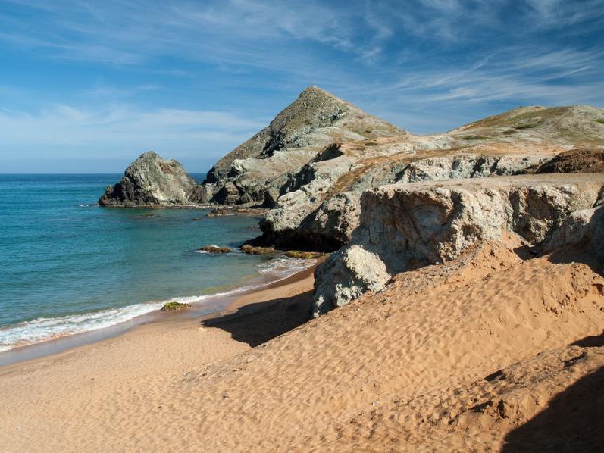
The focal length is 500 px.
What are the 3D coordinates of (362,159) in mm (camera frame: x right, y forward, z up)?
(6156, 50619, 6801)

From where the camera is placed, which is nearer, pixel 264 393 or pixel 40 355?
pixel 264 393

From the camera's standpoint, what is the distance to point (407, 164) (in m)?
36.0

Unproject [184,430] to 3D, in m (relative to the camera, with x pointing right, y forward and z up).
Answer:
(-2.40, 10.28, -4.17)

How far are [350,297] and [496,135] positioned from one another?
1928 inches

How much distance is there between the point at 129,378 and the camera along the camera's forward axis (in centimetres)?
1379

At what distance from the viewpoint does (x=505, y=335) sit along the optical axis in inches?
402

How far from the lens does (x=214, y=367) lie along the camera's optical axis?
1327 cm

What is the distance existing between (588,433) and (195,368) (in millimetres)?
9930

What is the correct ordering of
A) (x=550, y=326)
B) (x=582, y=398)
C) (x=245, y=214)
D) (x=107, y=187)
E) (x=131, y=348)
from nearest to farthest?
(x=582, y=398) → (x=550, y=326) → (x=131, y=348) → (x=245, y=214) → (x=107, y=187)

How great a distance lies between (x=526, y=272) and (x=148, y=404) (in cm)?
934

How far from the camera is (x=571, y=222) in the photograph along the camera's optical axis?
11719 millimetres

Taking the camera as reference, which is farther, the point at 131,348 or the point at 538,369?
the point at 131,348

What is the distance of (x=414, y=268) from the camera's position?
14225 mm

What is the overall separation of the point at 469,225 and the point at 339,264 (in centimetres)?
390

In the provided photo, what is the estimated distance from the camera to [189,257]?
111 feet

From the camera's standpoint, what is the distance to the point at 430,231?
46.1 feet

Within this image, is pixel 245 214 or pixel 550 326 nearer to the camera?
pixel 550 326

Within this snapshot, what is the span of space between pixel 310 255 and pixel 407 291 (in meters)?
19.9

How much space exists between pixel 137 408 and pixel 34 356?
730 centimetres

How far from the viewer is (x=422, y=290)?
12401 millimetres

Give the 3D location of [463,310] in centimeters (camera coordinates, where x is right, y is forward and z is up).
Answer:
(359, 1106, -188)

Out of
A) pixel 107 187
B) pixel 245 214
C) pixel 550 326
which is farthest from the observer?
pixel 107 187
